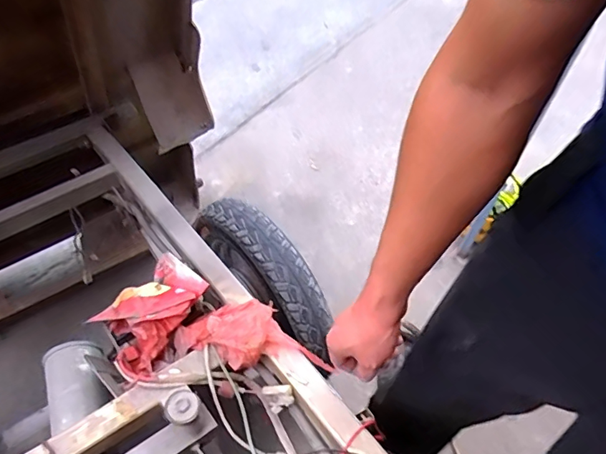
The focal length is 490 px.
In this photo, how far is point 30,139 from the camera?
0.903 meters

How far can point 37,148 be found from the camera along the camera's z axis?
2.991ft

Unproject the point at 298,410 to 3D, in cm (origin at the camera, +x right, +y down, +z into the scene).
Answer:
(-0.6, 24.4, 62.6)

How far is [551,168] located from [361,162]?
1154 mm

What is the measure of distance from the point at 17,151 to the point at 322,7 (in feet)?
4.762

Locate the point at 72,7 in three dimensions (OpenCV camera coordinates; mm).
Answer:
(-355, -334, 755)

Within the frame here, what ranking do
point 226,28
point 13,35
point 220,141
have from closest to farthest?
point 13,35 → point 220,141 → point 226,28

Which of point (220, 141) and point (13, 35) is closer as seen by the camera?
point (13, 35)

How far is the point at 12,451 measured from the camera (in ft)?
2.411

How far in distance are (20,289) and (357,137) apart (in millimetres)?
1125

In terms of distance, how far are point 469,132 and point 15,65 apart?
811 millimetres

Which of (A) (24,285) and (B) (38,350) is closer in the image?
(B) (38,350)

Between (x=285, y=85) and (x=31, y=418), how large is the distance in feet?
4.541

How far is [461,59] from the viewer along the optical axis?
0.340 m

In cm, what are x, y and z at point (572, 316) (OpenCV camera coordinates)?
(23.4, 8.0, 43.4)

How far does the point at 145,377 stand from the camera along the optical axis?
60.5 cm

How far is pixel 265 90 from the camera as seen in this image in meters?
1.775

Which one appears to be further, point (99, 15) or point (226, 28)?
point (226, 28)

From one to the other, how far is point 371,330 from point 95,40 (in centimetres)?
68.7

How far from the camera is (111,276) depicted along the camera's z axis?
1.223 metres

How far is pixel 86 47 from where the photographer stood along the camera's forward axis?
82.4cm

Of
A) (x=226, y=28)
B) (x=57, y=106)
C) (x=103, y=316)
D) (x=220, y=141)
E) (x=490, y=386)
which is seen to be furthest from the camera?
(x=226, y=28)

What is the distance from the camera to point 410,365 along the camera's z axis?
2.121 feet
